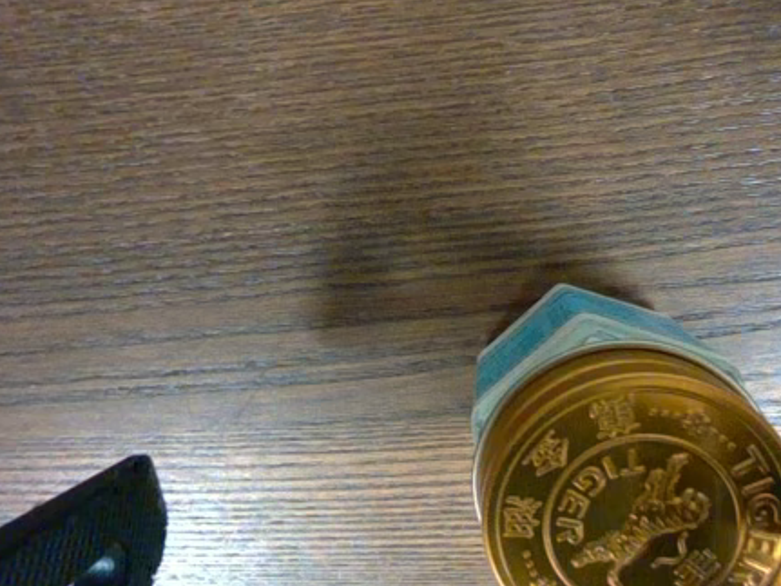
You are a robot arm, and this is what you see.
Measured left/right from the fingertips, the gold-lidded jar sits 25mm right.
